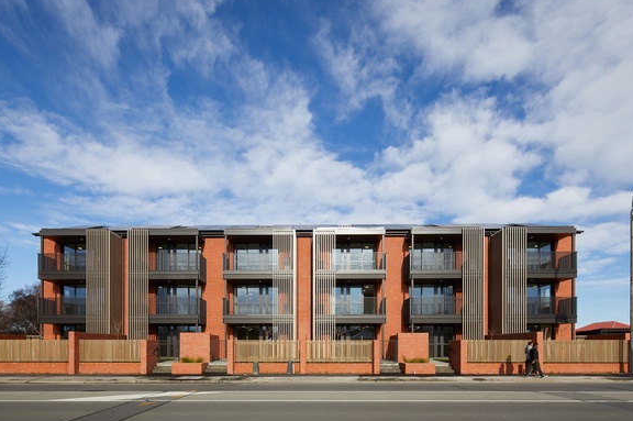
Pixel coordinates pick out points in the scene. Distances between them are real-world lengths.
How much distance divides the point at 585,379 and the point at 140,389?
17.2 meters

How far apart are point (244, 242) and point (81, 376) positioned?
45.7 ft

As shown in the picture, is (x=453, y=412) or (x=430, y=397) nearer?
(x=453, y=412)

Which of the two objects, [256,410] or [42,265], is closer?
[256,410]

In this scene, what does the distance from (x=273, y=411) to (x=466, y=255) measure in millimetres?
22581

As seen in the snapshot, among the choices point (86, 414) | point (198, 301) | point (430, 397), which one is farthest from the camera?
point (198, 301)

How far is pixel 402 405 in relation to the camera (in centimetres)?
1243

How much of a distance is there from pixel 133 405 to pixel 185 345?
10.2 metres

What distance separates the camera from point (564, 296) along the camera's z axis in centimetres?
3235

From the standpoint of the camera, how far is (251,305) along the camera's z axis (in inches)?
1258

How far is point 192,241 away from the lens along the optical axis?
33.0 m

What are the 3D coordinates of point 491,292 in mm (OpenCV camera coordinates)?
(11470, 5413, 32391)

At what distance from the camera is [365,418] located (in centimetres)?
1060

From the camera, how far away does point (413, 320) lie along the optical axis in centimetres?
3096

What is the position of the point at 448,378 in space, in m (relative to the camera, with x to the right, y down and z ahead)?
(5.46, 6.95, 20.34)

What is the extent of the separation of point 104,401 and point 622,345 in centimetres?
2221

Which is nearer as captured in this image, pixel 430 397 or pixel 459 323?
pixel 430 397

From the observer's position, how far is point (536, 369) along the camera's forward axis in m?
21.5

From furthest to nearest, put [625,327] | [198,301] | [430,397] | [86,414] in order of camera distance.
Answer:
[625,327] → [198,301] → [430,397] → [86,414]

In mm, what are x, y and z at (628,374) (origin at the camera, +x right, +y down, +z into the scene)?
(13947, 7344, 22167)

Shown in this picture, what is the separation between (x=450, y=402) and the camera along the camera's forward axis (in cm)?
1289

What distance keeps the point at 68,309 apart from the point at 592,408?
2945cm

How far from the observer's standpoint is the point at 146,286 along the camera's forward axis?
103 feet
